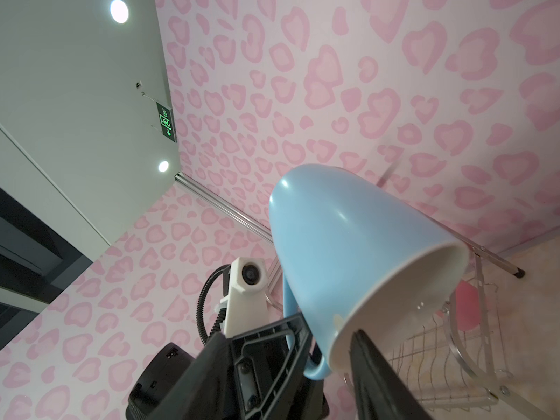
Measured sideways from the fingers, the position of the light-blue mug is 3 cm to the right.
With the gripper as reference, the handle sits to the right.
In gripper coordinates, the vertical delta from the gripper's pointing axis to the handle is 5 cm down.
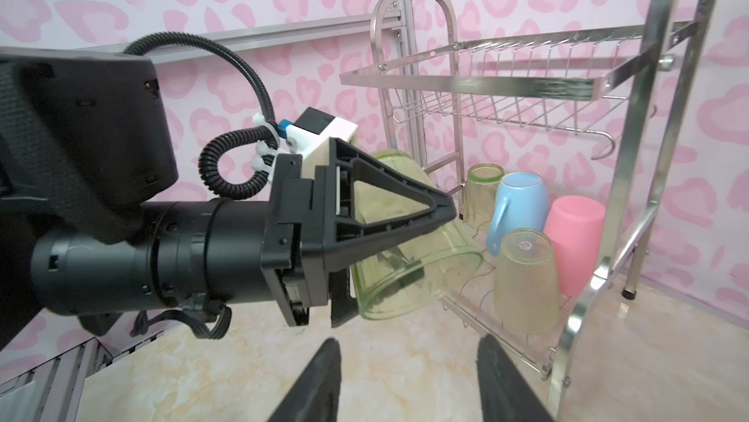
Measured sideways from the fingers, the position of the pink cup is 20 cm to the right.
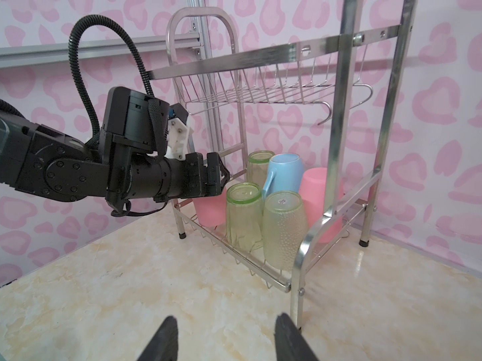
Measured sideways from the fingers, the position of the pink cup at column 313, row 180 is 15 cm to the right.
